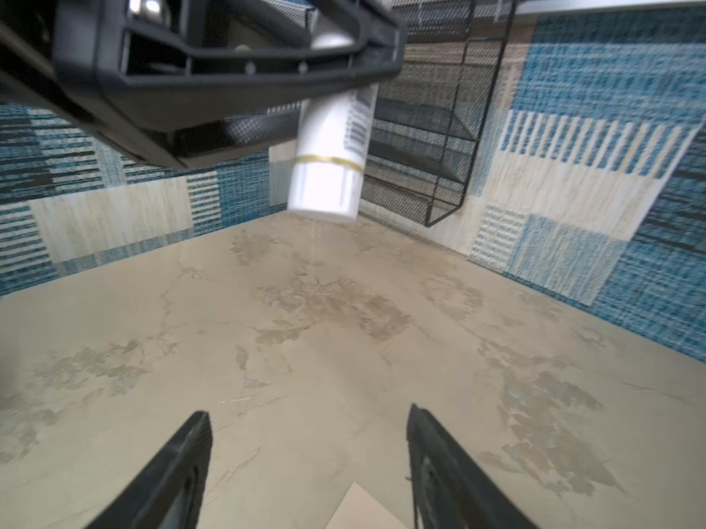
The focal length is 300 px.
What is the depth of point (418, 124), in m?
0.60
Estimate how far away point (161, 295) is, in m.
0.45
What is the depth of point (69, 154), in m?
0.49
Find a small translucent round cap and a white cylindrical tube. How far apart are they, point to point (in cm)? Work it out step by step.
Small translucent round cap: pixel (325, 188), depth ≈ 9.4 cm
White cylindrical tube: pixel (334, 127), depth ≈ 9.2 cm
Gap in the image plane ≈ 1.7 cm
Depth gap = 9.4 − 9.2 = 0.2 cm
Distance = √(gap in the image plane² + depth gap²) = √(1.7² + 0.2²) = 1.7 cm
